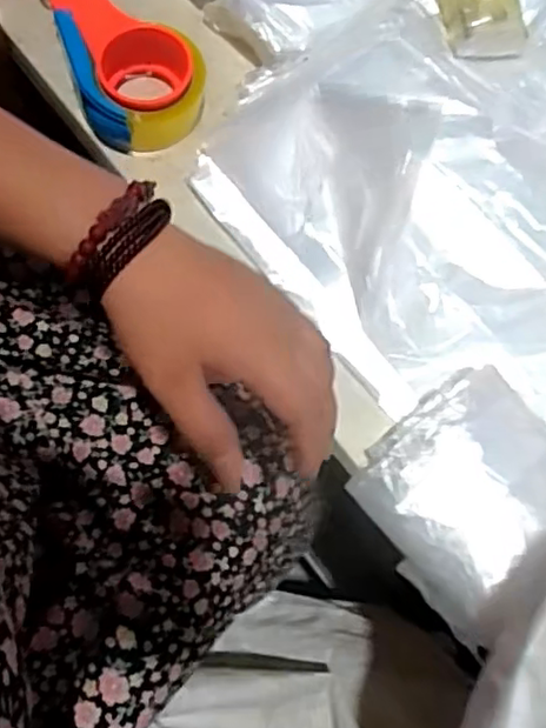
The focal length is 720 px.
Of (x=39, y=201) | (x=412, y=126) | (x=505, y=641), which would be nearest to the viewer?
(x=39, y=201)

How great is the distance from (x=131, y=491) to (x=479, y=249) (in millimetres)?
326

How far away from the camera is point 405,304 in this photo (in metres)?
0.581

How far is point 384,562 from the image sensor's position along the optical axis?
992 millimetres

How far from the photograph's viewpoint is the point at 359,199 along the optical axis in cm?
56.8

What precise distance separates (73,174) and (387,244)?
0.318 meters

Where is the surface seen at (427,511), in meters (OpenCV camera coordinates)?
(0.098, 0.091, 0.512)

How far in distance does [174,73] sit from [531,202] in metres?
0.318

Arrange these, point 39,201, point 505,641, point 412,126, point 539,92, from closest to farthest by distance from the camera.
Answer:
point 39,201 → point 505,641 → point 412,126 → point 539,92

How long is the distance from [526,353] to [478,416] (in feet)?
0.268

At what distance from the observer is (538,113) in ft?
2.050

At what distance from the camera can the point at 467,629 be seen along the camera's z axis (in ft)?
1.682

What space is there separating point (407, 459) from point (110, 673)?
232 millimetres

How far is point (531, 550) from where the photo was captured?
508 mm

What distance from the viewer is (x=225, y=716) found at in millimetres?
638

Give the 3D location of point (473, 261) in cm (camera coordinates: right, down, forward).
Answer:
(15.6, -8.4, 59.0)

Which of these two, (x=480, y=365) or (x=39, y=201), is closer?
(x=39, y=201)

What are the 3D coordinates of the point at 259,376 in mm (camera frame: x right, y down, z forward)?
(-7, 4, 323)

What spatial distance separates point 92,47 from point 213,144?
13.4 cm

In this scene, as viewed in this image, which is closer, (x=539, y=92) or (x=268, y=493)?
(x=268, y=493)

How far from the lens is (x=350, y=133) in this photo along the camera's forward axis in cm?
55.5

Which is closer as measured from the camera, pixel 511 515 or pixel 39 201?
pixel 39 201

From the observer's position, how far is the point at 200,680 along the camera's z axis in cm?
60.6
